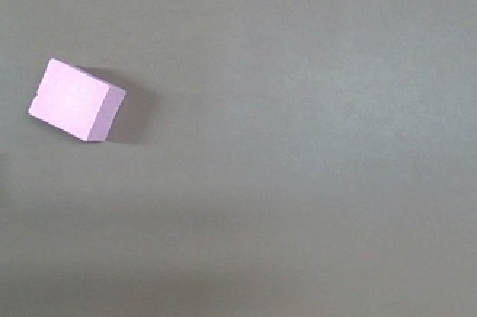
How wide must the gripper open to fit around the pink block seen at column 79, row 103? 75 millimeters
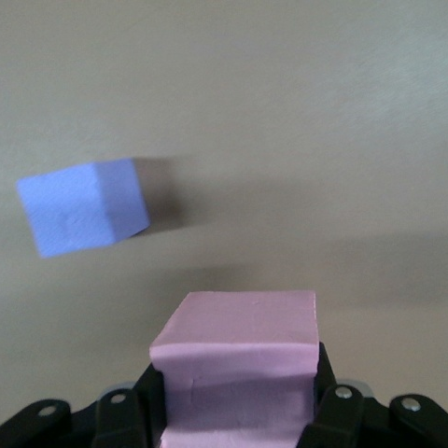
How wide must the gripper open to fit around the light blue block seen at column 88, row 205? 55 millimeters
